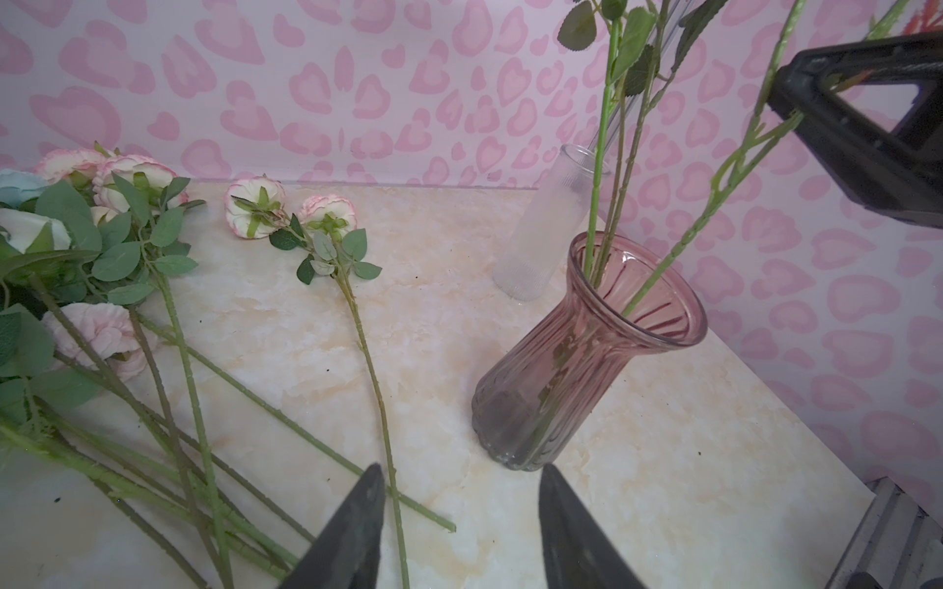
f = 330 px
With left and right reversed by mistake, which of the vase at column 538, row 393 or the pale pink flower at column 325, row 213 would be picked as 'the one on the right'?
The pale pink flower
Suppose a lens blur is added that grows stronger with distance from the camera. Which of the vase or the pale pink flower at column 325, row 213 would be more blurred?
The pale pink flower
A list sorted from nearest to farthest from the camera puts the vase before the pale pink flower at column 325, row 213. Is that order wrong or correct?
Correct
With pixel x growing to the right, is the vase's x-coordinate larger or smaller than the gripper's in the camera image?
Larger
